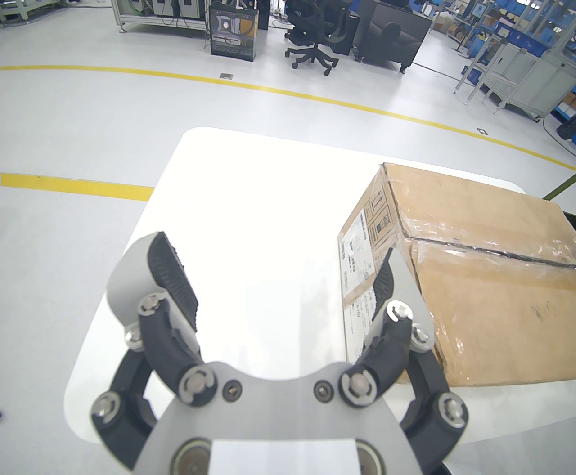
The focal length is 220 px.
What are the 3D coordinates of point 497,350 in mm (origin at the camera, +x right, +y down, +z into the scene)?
(181, 91, 162)

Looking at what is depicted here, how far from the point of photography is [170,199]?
395 mm

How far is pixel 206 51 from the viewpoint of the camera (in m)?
2.30

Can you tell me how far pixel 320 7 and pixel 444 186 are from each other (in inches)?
111.08

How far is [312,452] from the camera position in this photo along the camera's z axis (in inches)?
1.91

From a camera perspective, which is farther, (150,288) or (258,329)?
(258,329)

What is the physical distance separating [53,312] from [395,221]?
3.818 ft

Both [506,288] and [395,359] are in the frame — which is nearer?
[395,359]

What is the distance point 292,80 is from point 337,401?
9.102ft

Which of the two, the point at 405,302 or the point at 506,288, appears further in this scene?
the point at 506,288

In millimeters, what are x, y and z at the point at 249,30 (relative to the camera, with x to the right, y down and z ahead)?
(-311, -2202, 2121)

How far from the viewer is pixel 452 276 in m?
0.19

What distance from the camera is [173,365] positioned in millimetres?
64

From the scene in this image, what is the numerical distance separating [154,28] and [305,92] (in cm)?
227.4

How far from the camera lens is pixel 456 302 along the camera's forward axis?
0.587 feet

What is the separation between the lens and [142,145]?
132.8 centimetres

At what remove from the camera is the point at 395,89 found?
8.473 feet
